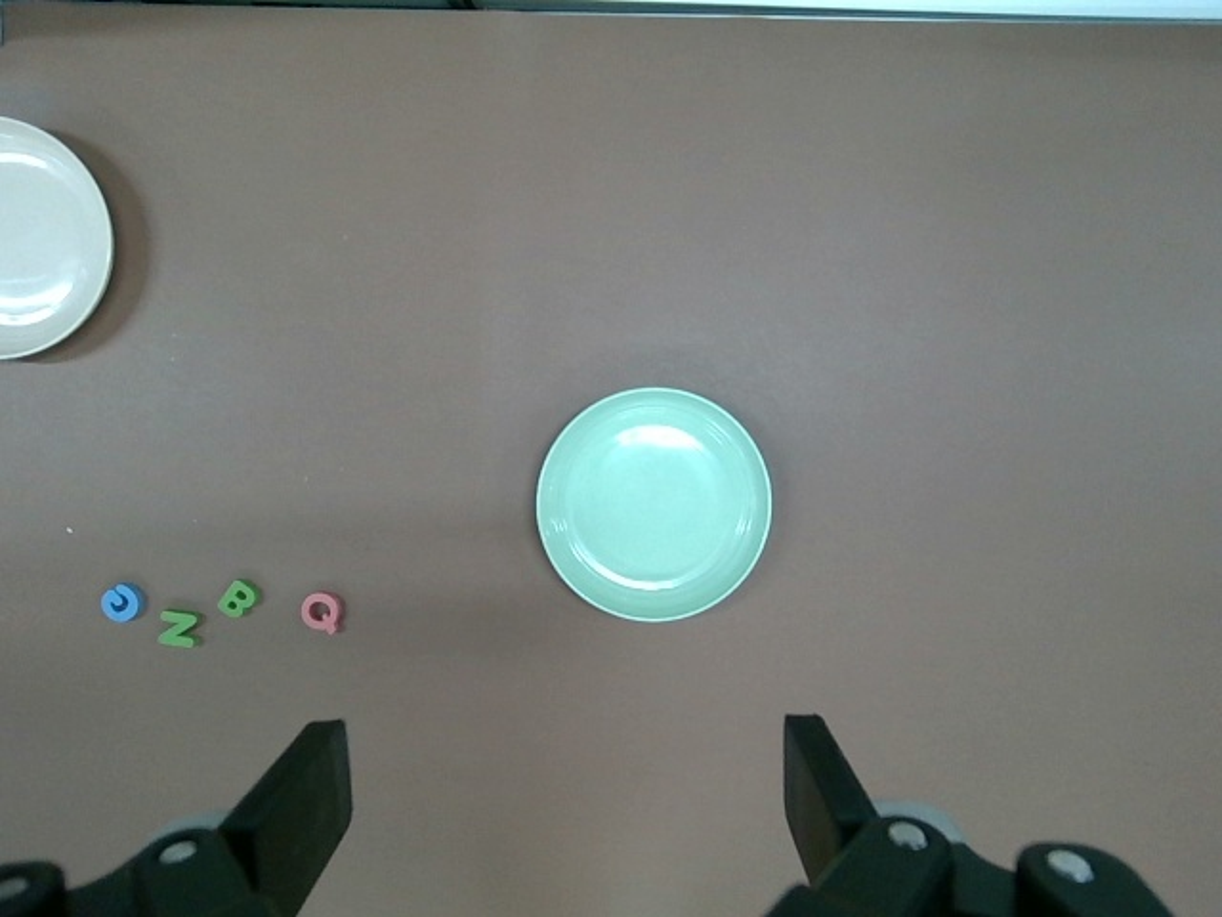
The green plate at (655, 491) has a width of 20 cm.
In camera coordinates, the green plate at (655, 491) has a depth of 64 cm.
